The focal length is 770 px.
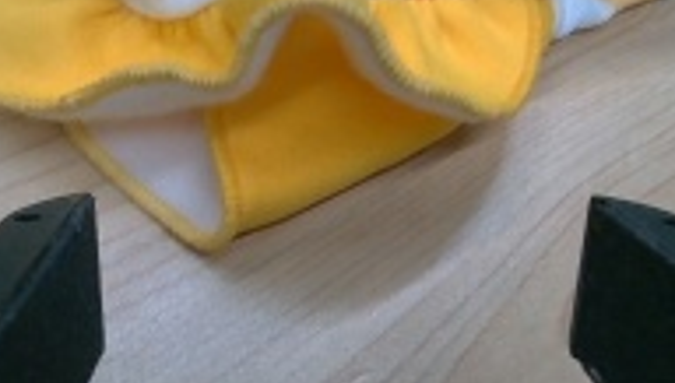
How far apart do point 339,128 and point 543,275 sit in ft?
0.148

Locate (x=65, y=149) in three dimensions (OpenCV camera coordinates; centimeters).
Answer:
(-5.3, -0.8, 14.4)

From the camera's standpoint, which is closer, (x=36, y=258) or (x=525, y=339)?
(x=36, y=258)

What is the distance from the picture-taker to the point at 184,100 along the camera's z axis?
126 millimetres

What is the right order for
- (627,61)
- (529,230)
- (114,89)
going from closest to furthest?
(114,89)
(529,230)
(627,61)

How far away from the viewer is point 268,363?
0.413 feet

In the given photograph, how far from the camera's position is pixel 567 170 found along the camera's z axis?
0.153 metres

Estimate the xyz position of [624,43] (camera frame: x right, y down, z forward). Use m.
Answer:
(0.062, -0.032, 0.173)

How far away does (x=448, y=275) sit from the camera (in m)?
0.138

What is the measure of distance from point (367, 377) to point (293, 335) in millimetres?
14

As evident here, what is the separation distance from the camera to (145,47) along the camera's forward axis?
0.477 feet

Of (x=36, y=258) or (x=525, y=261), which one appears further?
(x=525, y=261)

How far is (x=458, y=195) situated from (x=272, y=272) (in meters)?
0.039

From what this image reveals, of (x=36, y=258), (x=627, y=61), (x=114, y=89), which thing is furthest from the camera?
(x=627, y=61)

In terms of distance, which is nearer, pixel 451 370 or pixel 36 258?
pixel 36 258

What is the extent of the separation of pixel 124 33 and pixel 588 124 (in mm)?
95

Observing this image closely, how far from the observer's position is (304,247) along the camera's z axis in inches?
5.42

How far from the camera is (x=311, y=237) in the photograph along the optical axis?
13.9 centimetres

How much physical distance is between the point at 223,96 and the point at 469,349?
59 mm

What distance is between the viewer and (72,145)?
0.144 meters

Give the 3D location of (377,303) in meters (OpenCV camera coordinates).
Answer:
(0.007, 0.020, 0.134)

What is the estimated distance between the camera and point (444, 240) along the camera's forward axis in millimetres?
142
